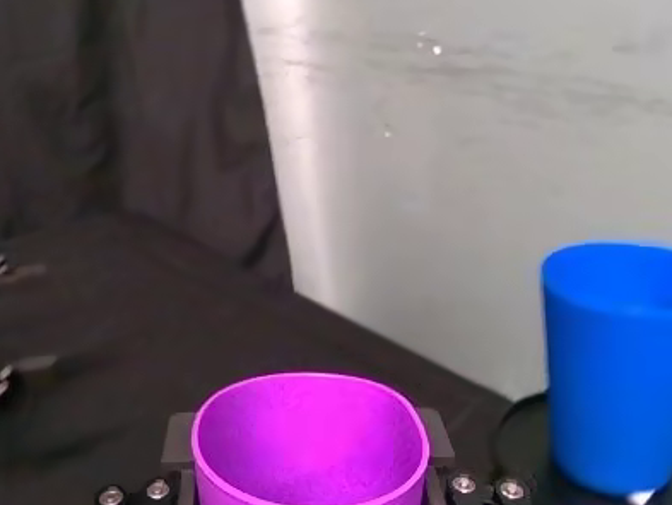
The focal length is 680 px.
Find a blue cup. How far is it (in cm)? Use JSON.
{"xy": [635, 312], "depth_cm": 21.9}
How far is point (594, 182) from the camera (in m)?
0.658
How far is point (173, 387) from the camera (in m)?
0.513
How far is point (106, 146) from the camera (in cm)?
90.4
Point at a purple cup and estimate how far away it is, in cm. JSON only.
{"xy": [312, 459], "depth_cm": 16.9}
